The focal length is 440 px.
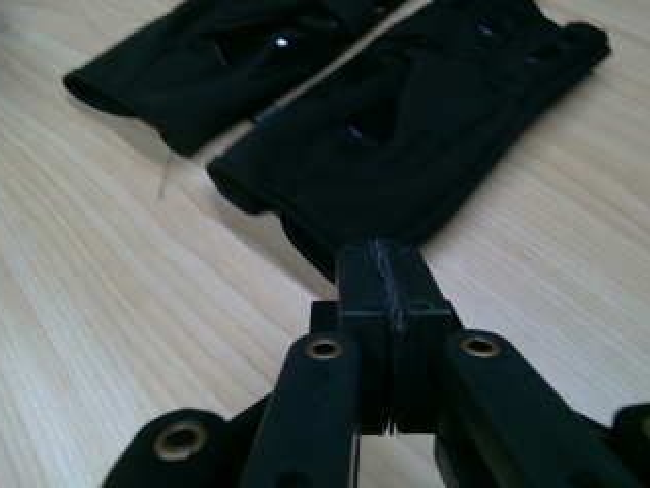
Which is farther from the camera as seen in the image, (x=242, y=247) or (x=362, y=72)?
(x=362, y=72)

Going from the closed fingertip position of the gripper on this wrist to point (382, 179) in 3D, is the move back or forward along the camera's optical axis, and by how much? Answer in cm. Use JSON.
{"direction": "forward", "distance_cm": 4.9}

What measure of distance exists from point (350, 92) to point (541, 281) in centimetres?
10.8

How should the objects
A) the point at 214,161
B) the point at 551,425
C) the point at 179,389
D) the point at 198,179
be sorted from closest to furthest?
the point at 551,425 < the point at 179,389 < the point at 214,161 < the point at 198,179

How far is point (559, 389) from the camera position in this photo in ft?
0.443

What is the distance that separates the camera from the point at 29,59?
0.812 ft

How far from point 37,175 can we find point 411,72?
0.171m

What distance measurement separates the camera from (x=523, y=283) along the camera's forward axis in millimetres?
155

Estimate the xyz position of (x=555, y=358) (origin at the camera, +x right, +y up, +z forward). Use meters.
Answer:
(0.074, -0.037, 0.140)

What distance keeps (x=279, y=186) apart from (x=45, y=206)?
0.105 metres

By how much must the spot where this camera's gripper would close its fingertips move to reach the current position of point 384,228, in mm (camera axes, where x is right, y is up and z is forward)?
(9, 12, 40)

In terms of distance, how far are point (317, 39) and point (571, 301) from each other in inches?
6.76

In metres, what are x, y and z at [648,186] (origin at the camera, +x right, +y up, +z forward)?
(0.132, 0.024, 0.174)

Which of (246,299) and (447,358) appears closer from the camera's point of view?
(447,358)

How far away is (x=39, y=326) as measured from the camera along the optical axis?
15.7 cm

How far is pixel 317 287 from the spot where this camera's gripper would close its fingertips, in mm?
50

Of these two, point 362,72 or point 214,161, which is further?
point 362,72

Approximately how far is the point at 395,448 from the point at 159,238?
11.5cm

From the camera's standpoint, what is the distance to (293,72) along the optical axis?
215 mm

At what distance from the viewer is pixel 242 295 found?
15.9cm

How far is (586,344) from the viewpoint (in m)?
0.142

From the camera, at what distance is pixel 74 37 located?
0.847 ft

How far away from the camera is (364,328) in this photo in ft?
0.236

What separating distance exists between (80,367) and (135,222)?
0.059 metres

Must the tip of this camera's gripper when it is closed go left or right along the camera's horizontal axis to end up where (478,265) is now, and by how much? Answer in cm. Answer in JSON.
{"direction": "right", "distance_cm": 4.4}

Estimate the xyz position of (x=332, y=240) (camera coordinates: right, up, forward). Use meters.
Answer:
(0.002, 0.001, 0.147)

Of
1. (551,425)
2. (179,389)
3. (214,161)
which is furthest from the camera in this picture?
(214,161)
